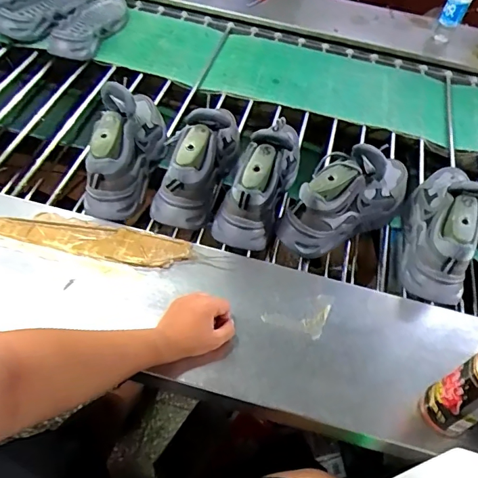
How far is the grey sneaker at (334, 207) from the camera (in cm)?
79.5
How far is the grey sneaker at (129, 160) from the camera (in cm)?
78.6
